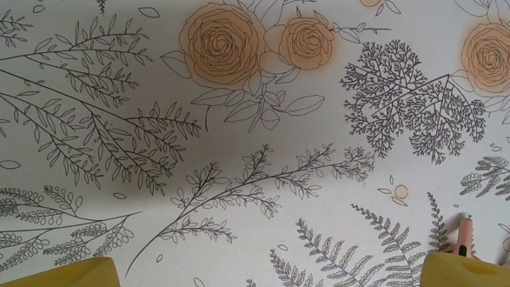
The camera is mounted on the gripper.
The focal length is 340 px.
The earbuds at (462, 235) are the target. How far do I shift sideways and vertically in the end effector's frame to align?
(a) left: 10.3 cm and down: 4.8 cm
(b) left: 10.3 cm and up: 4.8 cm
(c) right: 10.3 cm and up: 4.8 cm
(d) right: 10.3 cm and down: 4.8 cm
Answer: (d)
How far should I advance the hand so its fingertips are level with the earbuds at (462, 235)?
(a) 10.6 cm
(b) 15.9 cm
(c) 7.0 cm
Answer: (c)
